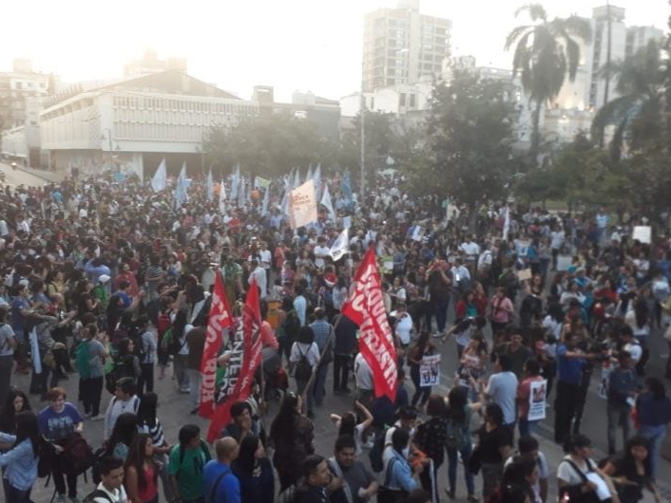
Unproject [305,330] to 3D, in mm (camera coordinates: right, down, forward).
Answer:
(-386, 1023, 8387)

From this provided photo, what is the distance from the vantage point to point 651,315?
40.3ft

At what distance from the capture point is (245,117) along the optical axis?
48996 mm

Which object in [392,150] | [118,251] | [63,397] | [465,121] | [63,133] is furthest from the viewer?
[63,133]

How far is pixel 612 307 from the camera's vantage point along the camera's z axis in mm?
11425

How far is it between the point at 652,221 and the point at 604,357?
1482 cm

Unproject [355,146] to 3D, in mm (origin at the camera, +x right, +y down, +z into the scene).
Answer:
(1355, -6974, 43125)

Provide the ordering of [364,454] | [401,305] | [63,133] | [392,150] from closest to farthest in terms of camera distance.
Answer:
[364,454]
[401,305]
[392,150]
[63,133]

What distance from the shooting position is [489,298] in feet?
50.3

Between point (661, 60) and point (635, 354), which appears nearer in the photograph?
point (635, 354)

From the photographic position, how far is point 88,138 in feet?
174

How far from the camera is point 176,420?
8.67 m

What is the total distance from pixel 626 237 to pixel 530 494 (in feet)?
50.5

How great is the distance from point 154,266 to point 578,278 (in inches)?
330

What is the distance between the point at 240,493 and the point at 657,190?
1780cm

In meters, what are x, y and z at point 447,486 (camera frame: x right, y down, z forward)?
(1.21, 2.56, 7.08)

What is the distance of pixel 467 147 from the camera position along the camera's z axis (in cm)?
2316

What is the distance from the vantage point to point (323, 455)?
7674mm

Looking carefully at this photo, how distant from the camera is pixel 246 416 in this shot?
19.4 feet

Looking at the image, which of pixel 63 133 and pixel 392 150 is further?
pixel 63 133

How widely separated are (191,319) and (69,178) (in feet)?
107

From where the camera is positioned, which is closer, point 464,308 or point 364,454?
point 364,454

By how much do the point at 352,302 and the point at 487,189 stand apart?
1784 centimetres
